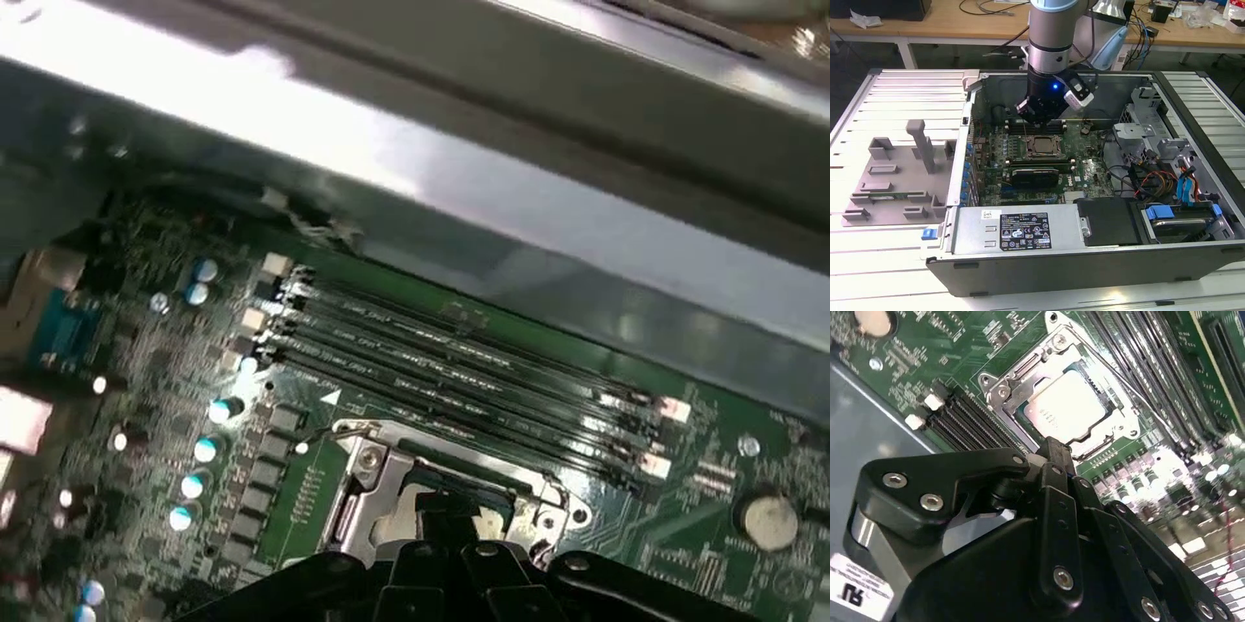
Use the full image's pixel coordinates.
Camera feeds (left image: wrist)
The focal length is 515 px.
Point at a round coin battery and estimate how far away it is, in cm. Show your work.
Pixel: (768, 519)
Opposite edges: (740, 522), (799, 522)
Span in the image = 799 - 740 = 59 px
Physical span ≈ 2.2 cm
Depth = focal length * physical span / span in the image = 515 * 2.2 / 59 = 19.2 cm
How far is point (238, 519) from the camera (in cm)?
18.7
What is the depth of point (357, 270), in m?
0.19
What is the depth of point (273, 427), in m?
0.19
